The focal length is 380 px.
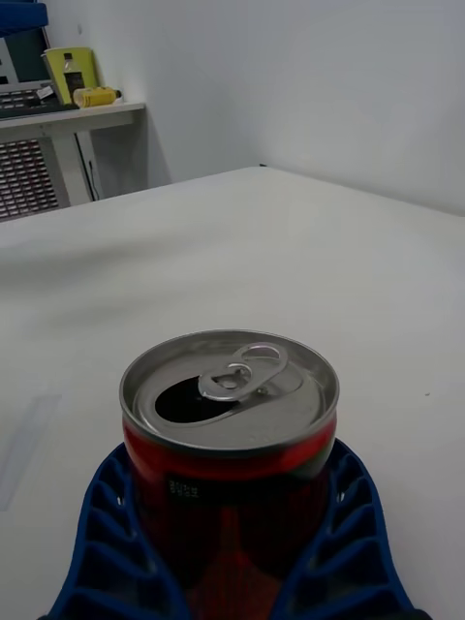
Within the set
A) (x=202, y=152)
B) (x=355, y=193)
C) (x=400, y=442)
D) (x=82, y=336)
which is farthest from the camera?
(x=202, y=152)

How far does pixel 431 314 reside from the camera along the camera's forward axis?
28.6 cm

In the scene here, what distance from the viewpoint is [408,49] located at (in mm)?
453

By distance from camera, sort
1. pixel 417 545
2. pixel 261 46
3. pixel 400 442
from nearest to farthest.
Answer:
pixel 417 545 → pixel 400 442 → pixel 261 46

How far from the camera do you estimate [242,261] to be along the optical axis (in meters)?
0.399

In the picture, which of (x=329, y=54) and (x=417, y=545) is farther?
(x=329, y=54)

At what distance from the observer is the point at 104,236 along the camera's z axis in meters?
0.508

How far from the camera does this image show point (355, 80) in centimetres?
53.3

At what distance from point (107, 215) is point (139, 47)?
36.88 inches

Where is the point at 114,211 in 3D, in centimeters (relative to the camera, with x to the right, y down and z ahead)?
(-18.0, -16.1, 60.3)

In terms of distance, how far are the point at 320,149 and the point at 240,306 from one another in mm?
441

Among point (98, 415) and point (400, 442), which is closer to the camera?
point (400, 442)

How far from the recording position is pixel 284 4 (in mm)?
605

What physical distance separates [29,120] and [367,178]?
3.590 ft

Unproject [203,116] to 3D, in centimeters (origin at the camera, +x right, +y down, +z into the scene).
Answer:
(-6.3, -50.2, 96.8)

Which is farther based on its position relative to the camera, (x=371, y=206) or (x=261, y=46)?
(x=261, y=46)

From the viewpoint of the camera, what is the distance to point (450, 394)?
0.712 ft

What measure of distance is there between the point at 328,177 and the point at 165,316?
45.4 centimetres

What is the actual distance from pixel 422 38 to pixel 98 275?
0.458 metres

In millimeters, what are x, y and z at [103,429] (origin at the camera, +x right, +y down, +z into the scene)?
(-73, 68, 221)

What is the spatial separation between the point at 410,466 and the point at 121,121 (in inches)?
59.88

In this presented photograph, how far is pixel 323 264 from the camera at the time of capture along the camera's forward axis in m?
0.374

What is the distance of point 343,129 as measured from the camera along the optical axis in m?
0.581
